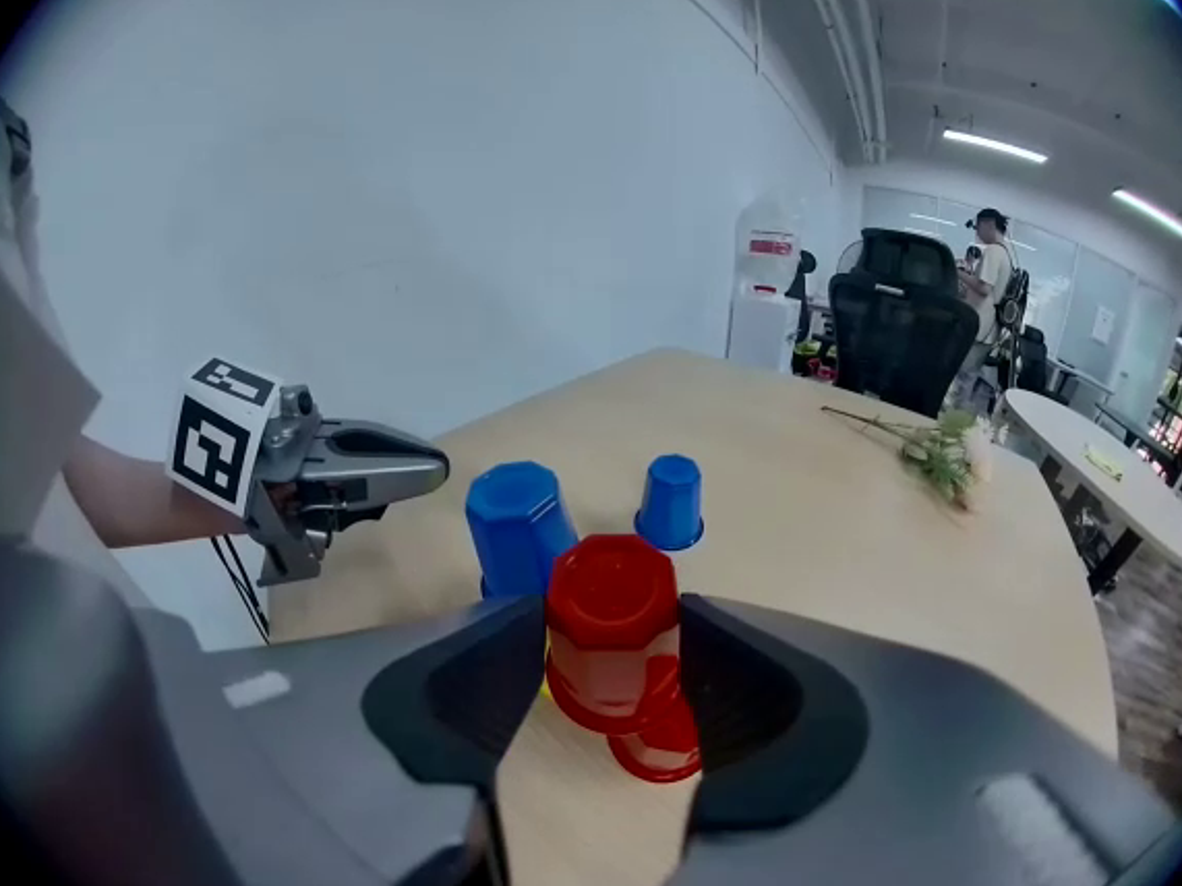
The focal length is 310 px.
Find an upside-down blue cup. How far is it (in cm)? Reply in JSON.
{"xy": [518, 522], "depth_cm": 13.4}
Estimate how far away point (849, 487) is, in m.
0.351
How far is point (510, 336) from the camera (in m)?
0.681
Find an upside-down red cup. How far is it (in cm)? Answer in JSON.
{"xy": [611, 638], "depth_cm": 9.1}
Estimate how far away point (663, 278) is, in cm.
100.2
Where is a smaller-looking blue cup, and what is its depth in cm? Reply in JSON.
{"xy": [671, 501], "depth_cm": 27.6}
